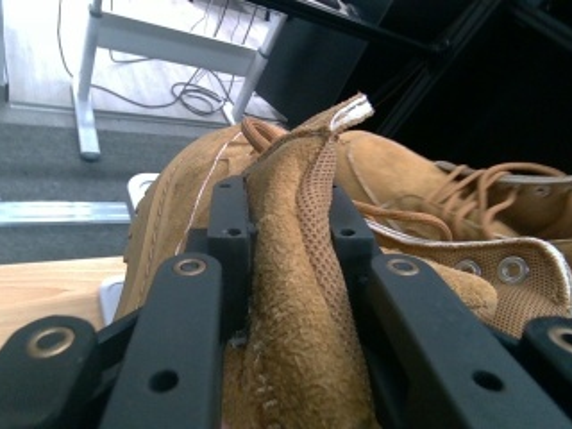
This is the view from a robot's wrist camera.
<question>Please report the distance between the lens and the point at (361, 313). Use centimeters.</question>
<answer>8.3 cm</answer>
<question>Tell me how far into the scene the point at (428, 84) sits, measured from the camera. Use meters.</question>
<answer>1.366 m</answer>
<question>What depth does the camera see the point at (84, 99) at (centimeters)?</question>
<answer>150.6 cm</answer>
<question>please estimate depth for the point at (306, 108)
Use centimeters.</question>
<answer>182.6 cm</answer>
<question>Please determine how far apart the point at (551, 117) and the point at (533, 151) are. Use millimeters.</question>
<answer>105 mm</answer>
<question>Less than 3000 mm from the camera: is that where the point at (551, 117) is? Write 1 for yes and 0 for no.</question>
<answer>1</answer>
